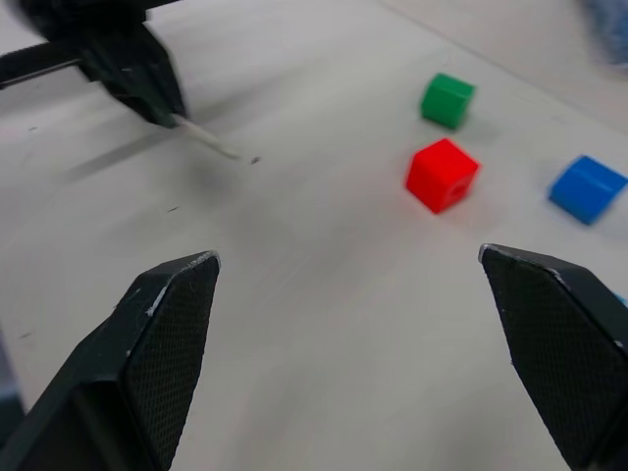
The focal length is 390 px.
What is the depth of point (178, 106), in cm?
18.4
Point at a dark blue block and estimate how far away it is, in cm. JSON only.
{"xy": [587, 186], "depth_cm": 21.8}
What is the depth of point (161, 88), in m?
0.179
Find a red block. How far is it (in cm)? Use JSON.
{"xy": [442, 174], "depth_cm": 21.9}
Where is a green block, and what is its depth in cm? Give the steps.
Location: (447, 97)
Edges: (426, 92), (466, 109)
Span in the image = sqrt((466 - 426)**2 + (109 - 92)**2) = 43 px
Actual span ~ 3.0 cm
Distance = focal length * actual span / span in the image = 390 * 3.0 / 43 = 27.2 cm
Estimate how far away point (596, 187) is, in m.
0.215
